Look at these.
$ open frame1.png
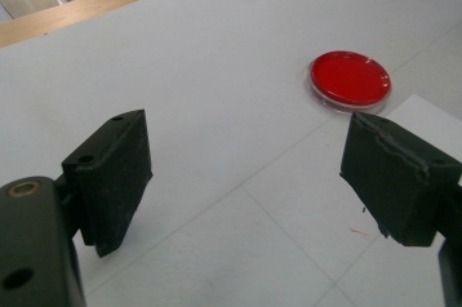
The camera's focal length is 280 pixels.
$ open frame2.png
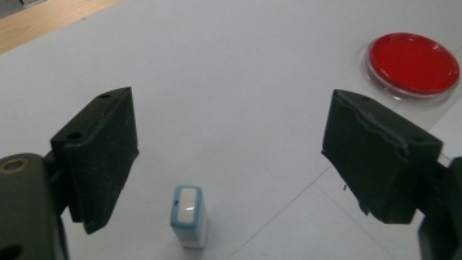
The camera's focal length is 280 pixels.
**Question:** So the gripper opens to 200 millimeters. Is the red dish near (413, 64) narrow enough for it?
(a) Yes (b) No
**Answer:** a

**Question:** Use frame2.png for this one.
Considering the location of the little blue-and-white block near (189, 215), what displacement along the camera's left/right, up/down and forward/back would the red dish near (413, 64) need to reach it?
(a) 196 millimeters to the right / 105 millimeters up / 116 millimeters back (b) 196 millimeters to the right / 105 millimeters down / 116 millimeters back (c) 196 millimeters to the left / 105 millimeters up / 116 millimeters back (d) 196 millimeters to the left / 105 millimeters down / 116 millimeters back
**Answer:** d

